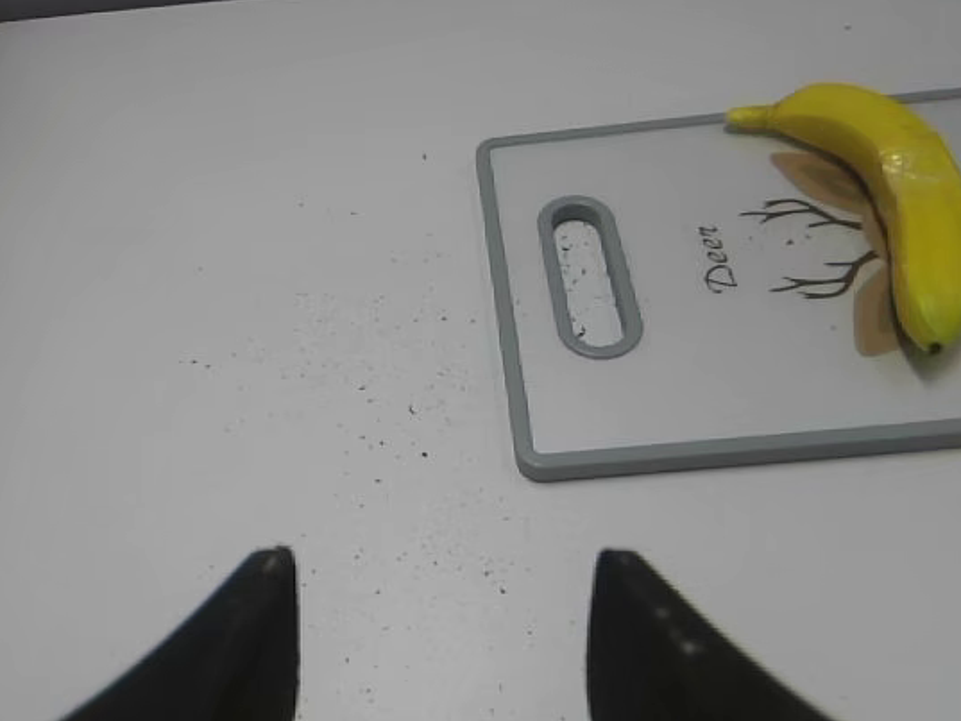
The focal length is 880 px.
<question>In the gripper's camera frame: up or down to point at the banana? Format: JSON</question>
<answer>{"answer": "up"}</answer>
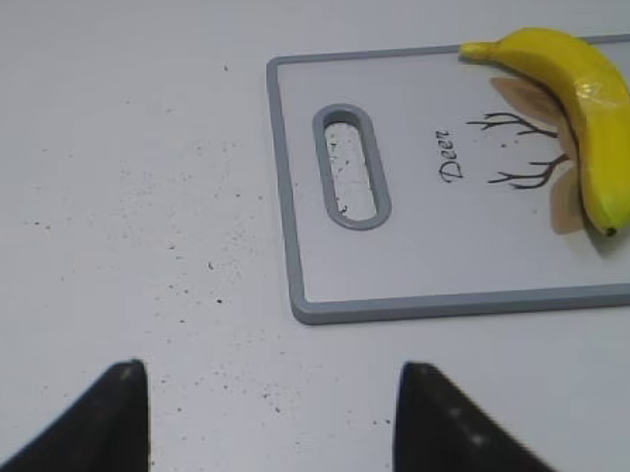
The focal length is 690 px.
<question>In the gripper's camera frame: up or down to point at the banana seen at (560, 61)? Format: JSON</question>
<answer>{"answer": "up"}</answer>
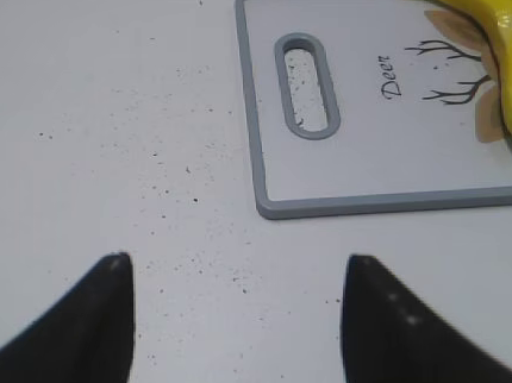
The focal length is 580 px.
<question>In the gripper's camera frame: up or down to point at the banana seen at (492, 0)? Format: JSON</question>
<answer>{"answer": "up"}</answer>
